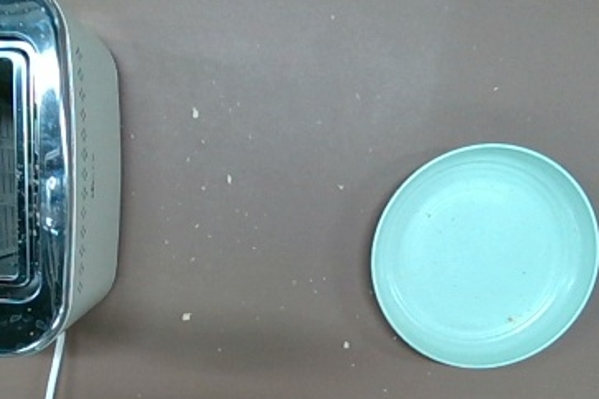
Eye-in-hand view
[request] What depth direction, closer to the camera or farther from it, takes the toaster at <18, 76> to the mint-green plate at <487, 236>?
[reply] Farther.
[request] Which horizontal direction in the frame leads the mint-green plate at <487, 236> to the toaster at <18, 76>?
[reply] Left.
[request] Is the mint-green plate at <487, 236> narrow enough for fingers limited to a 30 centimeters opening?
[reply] Yes.
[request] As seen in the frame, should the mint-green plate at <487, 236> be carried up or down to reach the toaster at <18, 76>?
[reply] Up.
